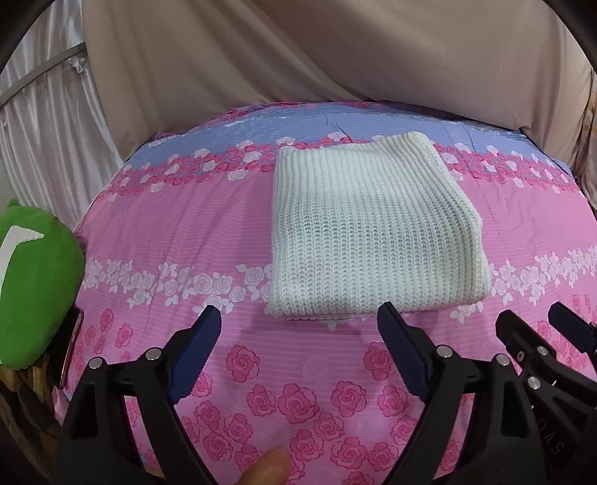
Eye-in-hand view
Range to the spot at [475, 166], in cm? 34.2 centimetres
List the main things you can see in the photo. A white knitted item on a pink and blue rose-patterned cloth, a green plush-looking object, beige and silvery fabric, and black gripper parts.
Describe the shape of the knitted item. Roughly rectangular, with rounded corners
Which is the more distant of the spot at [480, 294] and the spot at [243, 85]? the spot at [243, 85]
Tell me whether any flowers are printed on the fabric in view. Yes, roses
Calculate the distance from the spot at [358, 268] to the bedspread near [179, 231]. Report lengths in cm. 27.0 centimetres
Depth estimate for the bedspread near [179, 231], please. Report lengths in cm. 32.3 centimetres
